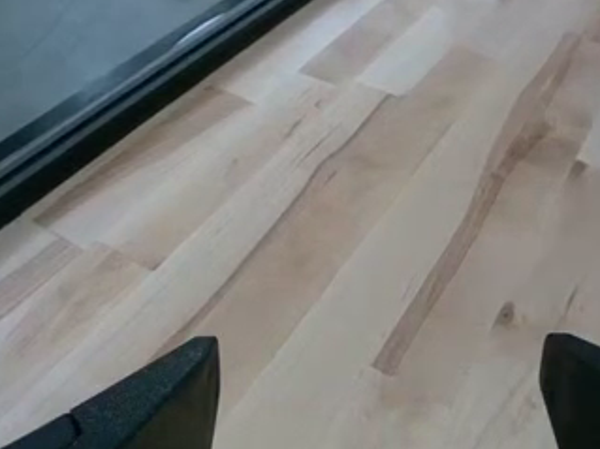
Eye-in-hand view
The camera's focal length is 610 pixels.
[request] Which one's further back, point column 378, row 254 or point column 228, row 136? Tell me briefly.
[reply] Farther: point column 228, row 136
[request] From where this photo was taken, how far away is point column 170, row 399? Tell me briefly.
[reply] Maybe 81 millimeters.
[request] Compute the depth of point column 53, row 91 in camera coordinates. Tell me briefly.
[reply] Roughly 2110 millimeters from the viewpoint.
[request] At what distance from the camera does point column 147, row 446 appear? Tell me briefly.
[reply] About 74 millimeters from the camera.
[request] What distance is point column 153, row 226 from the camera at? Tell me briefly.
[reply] That's 372 millimeters.
